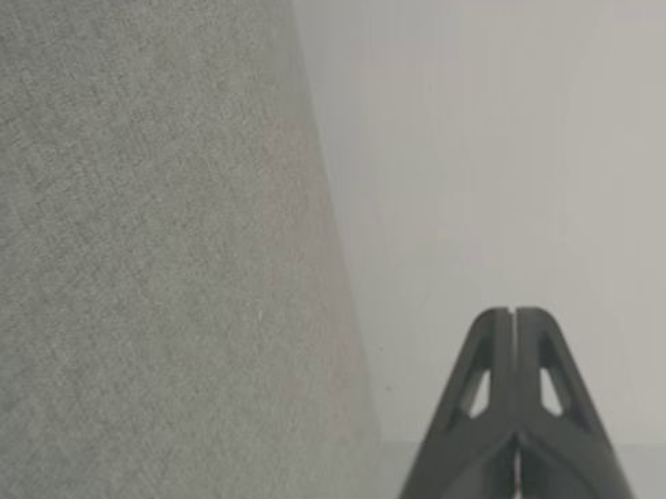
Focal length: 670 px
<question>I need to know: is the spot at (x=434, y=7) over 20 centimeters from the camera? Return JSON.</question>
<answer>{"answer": true}</answer>
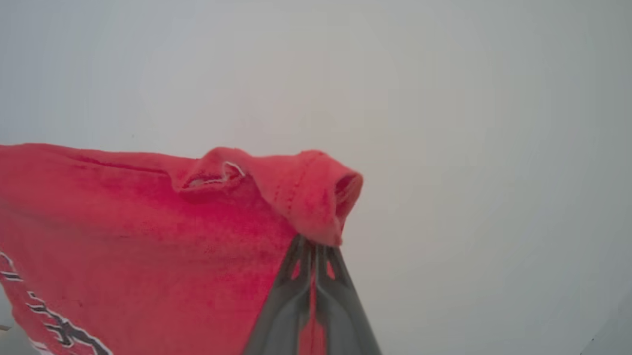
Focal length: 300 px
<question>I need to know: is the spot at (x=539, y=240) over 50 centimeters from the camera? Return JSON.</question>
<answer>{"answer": false}</answer>
